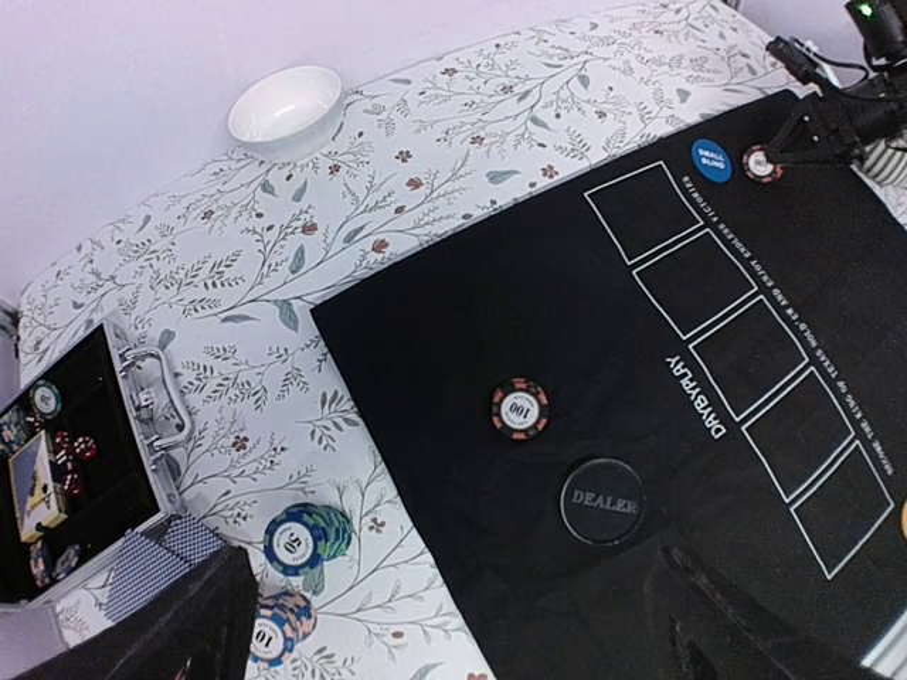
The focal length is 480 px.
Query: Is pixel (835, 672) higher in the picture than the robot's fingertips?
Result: No.
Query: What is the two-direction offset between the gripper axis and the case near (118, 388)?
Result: The gripper should go 280 millimetres to the left and 101 millimetres down.
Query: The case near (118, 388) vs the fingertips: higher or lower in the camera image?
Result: In the camera image, the case near (118, 388) appears higher than the fingertips.
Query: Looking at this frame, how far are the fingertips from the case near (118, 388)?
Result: 372 millimetres from the fingertips.
